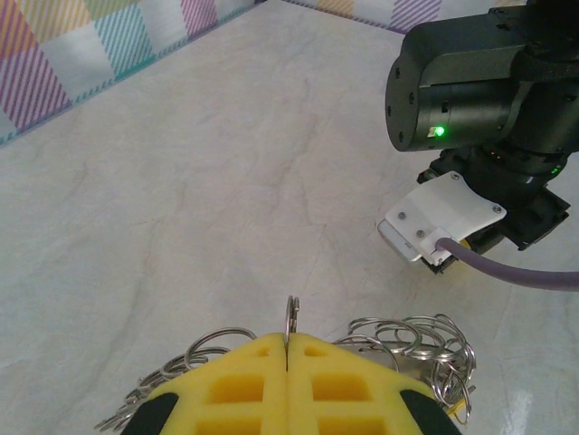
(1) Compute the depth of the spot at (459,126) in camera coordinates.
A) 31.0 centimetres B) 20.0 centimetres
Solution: B) 20.0 centimetres
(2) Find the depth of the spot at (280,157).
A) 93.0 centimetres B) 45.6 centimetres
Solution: B) 45.6 centimetres
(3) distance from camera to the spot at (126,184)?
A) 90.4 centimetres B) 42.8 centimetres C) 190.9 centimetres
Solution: B) 42.8 centimetres
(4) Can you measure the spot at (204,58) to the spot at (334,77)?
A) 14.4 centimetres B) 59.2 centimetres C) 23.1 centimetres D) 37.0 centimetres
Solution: C) 23.1 centimetres
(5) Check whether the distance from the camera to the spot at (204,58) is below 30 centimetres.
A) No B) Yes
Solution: A) No
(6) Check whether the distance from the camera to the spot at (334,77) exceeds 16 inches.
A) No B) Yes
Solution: B) Yes
